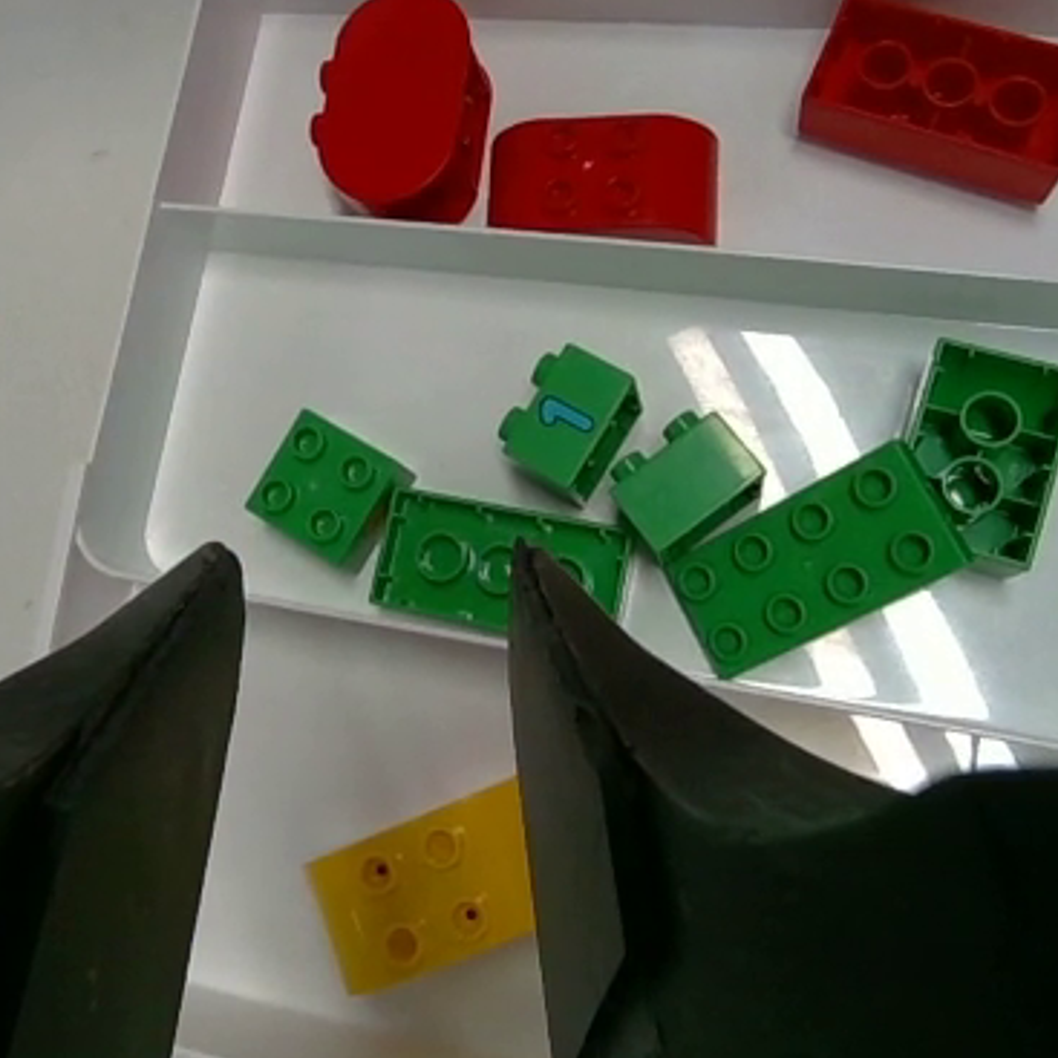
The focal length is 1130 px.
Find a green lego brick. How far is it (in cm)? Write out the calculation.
Location: (866, 537)
Opposite edges: (693, 629), (936, 498)
Size in the image = sqrt((936 - 693)^2 + (629 - 498)^2) = 276 px
True size: about 6.4 cm
Depth = focal length * true size / size in the image = 1130 * 6.4 / 276 = 26.2 cm
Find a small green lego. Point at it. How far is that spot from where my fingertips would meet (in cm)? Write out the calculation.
Where the fingertips would meet: pixel (373, 572), depth: about 14.9 cm
Small green lego: pixel (673, 494), depth: about 26.2 cm
Ahead = object depth - fingertip depth = 26.2 - 14.9 = 11.3 cm
Right of the fingertips: about 6.5 cm
Down from the fingertips: about -0.5 cm
Total distance = sqrt(ahead^2 + right^2 + down^2) = sqrt(11.3^2 + 6.5^2 + (-0.5)^2) = 13.0 cm
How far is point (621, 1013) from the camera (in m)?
0.072
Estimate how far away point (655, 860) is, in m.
0.063
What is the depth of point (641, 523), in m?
0.263
